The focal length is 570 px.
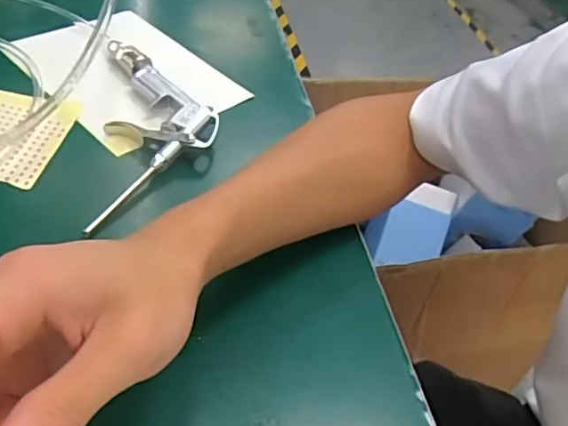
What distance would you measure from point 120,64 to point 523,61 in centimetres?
32.7

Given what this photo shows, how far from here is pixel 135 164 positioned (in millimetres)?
428

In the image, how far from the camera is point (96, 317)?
204 millimetres

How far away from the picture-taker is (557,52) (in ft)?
1.11

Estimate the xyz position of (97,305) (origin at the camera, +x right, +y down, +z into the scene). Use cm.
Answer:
(-6.7, 3.3, 20.3)

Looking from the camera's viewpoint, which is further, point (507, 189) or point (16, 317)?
point (507, 189)

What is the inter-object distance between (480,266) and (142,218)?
0.52 metres

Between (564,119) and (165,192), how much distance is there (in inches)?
10.13

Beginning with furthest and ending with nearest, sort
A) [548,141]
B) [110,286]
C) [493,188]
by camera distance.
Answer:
[493,188] → [548,141] → [110,286]

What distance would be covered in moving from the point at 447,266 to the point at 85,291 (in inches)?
23.96

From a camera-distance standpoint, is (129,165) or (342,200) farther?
(129,165)

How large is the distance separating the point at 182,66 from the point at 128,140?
11.34 inches

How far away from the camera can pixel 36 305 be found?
0.619 feet

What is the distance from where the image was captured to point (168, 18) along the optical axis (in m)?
0.68

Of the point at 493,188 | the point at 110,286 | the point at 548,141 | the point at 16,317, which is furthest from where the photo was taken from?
the point at 493,188

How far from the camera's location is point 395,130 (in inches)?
15.50

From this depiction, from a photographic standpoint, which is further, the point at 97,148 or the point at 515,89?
the point at 97,148

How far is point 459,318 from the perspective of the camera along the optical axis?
870 mm

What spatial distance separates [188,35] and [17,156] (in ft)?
1.14

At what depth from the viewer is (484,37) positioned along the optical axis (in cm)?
268.6

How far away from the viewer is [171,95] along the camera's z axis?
0.46 m

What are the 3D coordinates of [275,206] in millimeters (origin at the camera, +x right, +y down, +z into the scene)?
(-5, -4, 321)

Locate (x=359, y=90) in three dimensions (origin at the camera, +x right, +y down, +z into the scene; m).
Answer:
(0.133, -0.220, 1.022)
